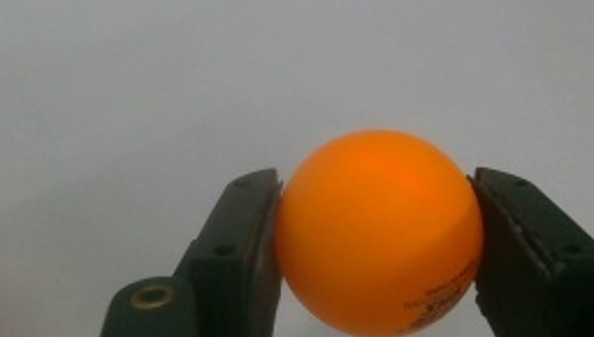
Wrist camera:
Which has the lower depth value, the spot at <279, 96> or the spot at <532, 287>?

the spot at <532, 287>

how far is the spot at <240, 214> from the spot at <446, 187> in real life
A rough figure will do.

roughly 3 cm

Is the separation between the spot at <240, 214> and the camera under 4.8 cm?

no

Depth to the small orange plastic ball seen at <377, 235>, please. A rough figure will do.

roughly 7 cm

